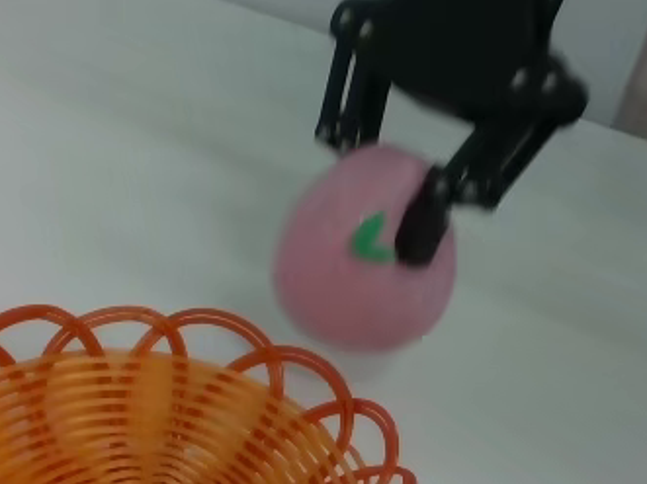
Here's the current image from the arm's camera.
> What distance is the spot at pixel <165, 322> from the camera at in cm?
32.0 cm
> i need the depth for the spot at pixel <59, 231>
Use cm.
46.2 cm
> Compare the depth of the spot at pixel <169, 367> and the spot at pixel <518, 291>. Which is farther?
The spot at pixel <518, 291>
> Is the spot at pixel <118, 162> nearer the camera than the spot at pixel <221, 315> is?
No
